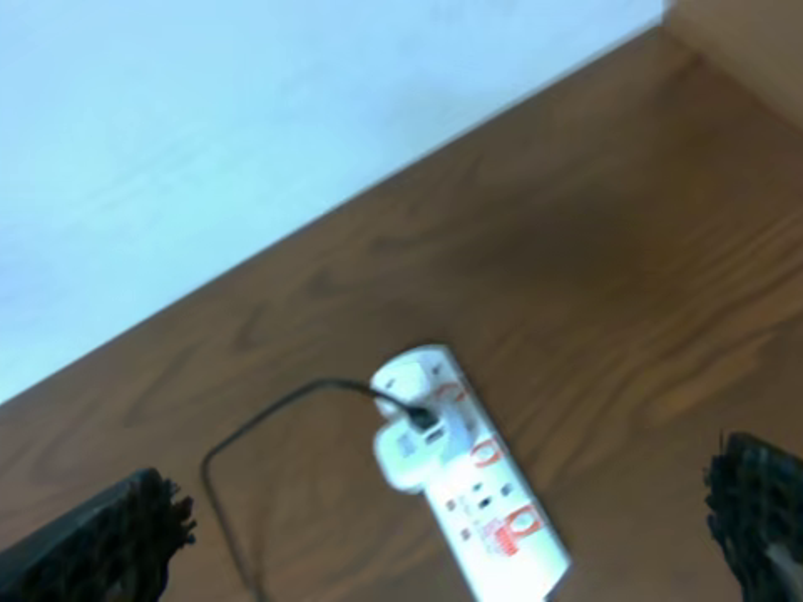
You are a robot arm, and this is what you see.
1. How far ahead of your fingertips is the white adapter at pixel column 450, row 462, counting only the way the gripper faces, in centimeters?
~23.0 centimeters
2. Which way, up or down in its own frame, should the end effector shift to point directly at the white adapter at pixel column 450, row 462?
down
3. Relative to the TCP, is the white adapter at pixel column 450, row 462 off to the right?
yes
